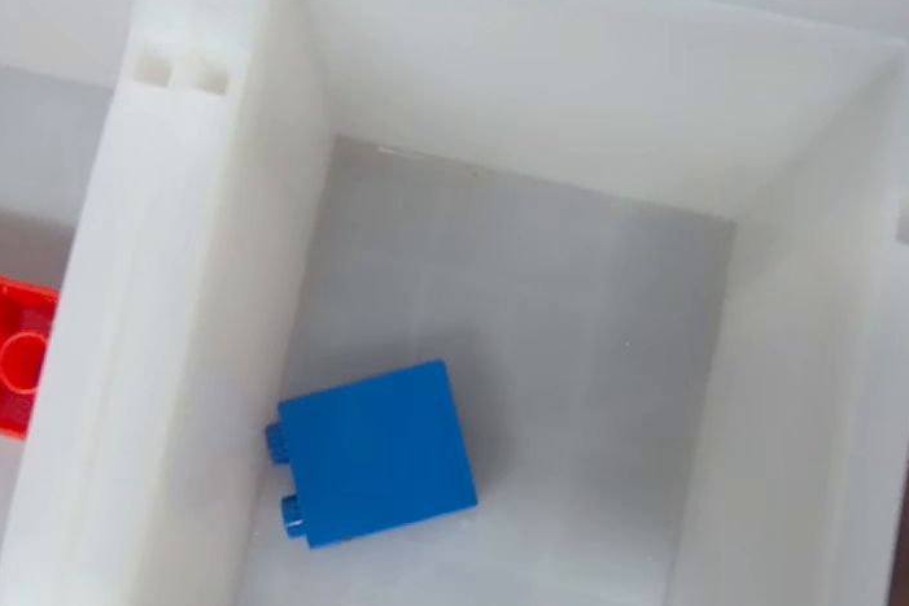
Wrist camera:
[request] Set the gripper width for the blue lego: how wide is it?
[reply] roughly 38 mm
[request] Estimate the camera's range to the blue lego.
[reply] 194 mm, roughly.
